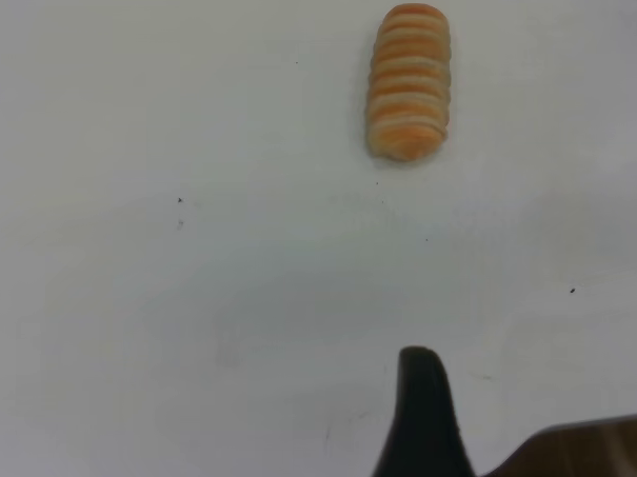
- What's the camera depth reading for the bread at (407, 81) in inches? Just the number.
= 19.9
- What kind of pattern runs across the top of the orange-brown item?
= Stripes
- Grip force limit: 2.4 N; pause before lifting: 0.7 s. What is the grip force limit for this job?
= The grip force limit is 2.4 N.
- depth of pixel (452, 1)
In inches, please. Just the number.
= 23.6
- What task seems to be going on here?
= The gripper seems to be moving over a white surface to pick up or place a piece of bread.
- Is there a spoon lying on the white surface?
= No, there is no spoon on the surface.
